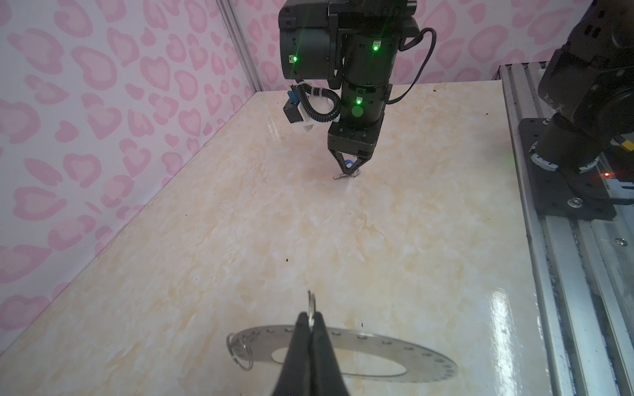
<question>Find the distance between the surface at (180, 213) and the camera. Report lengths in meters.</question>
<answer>About 0.481 m.</answer>
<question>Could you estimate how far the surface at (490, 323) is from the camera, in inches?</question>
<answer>About 9.4 in.</answer>
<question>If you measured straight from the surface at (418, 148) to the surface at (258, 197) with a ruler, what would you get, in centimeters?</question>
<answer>About 32.6 cm.</answer>
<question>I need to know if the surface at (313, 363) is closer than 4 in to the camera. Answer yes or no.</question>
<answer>Yes.</answer>
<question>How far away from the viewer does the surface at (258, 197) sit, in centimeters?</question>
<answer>About 45.0 cm.</answer>
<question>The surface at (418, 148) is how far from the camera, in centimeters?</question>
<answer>About 42.8 cm.</answer>
